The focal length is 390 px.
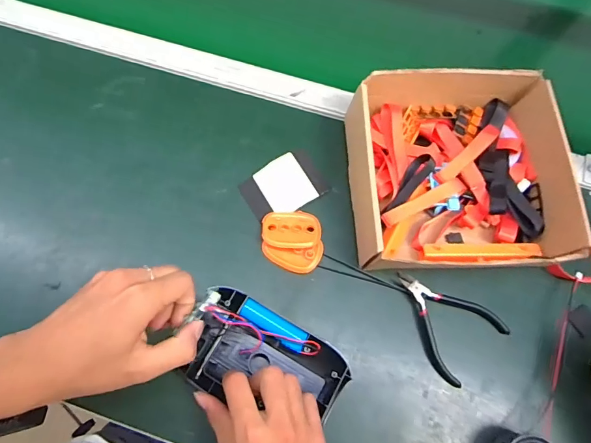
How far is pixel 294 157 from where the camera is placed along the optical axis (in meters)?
0.470

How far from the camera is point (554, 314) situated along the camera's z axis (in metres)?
0.446

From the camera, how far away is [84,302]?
10.66 inches

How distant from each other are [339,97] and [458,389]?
1.136ft

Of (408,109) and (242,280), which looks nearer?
(242,280)

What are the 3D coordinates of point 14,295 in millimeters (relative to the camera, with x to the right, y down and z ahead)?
(-304, 79, 396)

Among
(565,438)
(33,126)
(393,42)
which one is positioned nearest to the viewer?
(565,438)

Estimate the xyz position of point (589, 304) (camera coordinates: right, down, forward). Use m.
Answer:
(0.311, 0.090, 0.452)

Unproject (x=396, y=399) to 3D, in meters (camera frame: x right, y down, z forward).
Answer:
(0.097, 0.175, 0.393)

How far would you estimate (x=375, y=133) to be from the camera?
46.8 centimetres

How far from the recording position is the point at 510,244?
0.440 metres

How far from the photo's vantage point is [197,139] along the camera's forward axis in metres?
0.464

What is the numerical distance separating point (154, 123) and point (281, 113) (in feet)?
0.505

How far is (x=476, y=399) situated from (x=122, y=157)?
45.9 centimetres

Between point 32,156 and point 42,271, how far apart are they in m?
0.140

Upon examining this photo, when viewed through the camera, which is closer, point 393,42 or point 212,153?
point 212,153

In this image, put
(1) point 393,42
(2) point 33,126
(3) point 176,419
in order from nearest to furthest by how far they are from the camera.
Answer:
(3) point 176,419
(2) point 33,126
(1) point 393,42

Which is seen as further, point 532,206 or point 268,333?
point 532,206

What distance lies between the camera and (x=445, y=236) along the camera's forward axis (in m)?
0.456

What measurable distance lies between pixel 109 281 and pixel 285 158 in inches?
10.02

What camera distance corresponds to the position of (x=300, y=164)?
0.467 metres

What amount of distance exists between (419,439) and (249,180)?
316mm

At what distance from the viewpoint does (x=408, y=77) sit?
0.451 meters
